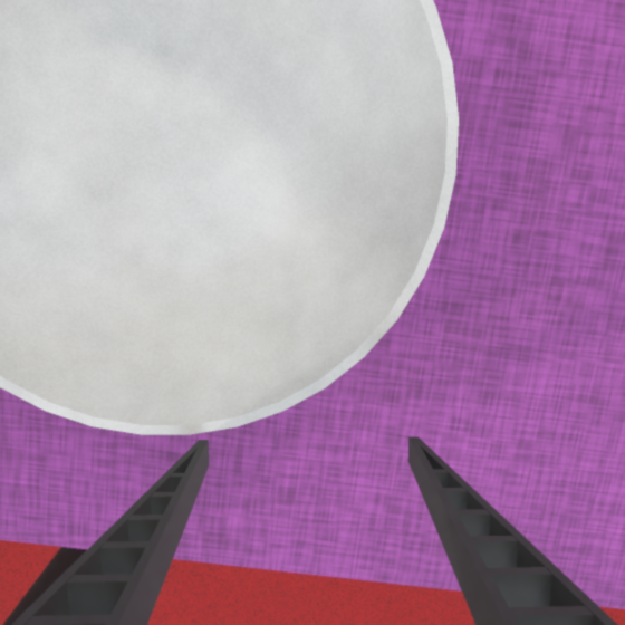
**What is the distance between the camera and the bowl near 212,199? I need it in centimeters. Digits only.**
17.6

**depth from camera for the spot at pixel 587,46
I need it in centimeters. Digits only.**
17.2

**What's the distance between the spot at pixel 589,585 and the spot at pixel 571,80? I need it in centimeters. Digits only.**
19.1

